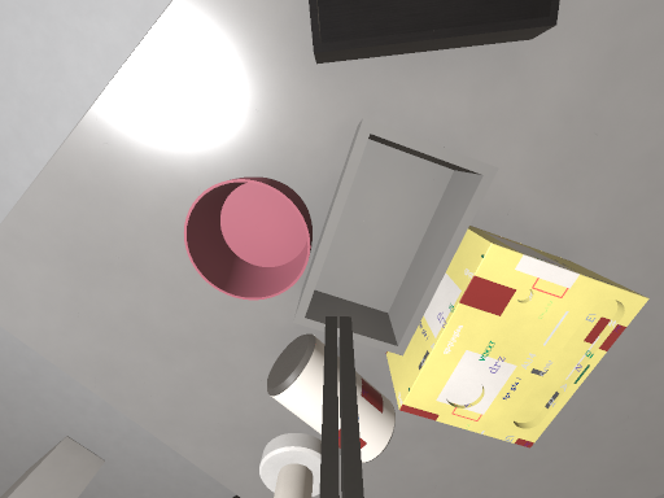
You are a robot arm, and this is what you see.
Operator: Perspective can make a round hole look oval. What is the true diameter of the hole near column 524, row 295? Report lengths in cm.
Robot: 1.2 centimetres
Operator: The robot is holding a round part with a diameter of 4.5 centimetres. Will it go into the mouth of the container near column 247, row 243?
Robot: Yes
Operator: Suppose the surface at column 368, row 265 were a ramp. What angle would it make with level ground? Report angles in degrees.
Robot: 0 degrees
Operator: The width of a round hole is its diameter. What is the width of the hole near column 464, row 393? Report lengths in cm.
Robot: 3.1 centimetres
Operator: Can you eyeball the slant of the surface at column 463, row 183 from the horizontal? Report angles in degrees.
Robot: 90 degrees
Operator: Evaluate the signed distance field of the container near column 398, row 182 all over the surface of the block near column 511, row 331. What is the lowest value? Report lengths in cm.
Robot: 1.2 centimetres
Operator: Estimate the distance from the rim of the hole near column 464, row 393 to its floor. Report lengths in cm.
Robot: 0.3 centimetres
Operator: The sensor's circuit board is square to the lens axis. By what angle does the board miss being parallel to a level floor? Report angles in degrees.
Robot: 19 degrees
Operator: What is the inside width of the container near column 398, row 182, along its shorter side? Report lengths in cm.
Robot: 8.1 centimetres
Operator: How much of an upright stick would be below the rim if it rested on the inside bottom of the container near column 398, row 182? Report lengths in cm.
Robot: 5.2 centimetres
